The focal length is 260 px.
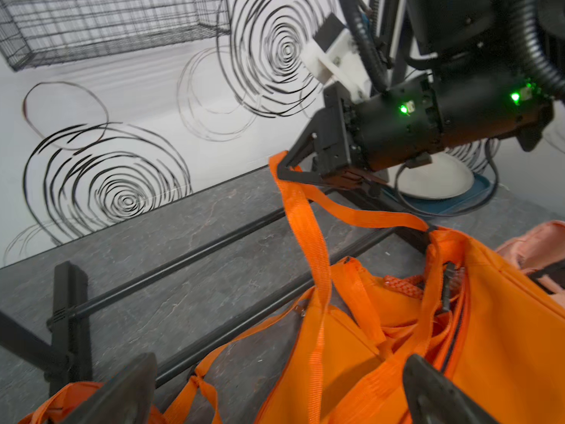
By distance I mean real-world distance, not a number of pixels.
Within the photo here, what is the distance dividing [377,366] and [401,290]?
0.109 m

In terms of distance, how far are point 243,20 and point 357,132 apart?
1.593 feet

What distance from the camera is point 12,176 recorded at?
0.468 meters

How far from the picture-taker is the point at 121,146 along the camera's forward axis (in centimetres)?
54.0

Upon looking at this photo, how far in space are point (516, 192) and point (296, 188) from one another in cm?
62.3

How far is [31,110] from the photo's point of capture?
44.3 centimetres

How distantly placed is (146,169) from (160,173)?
32mm

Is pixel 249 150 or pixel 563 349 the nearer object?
pixel 563 349

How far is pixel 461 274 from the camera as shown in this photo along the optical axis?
0.320 m

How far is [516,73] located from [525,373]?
265 millimetres

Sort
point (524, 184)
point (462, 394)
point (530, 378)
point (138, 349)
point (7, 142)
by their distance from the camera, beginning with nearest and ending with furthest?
point (462, 394) < point (530, 378) < point (138, 349) < point (7, 142) < point (524, 184)

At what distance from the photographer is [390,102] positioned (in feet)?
0.629

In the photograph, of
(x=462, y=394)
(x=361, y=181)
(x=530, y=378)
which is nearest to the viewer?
(x=462, y=394)

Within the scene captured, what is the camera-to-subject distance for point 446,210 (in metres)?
0.520

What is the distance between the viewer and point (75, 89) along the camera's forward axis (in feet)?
1.511

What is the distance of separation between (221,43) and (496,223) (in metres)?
0.648

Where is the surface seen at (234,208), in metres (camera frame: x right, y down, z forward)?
(-0.109, -0.006, 0.576)

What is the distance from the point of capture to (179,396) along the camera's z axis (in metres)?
0.291

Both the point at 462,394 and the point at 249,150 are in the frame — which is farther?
the point at 249,150

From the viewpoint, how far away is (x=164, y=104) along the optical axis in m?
0.546

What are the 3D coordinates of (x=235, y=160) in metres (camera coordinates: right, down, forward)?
(-0.127, -0.129, 0.694)

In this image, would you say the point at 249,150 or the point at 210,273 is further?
the point at 249,150

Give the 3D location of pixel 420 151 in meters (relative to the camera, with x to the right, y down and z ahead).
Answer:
(0.102, -0.042, 0.192)
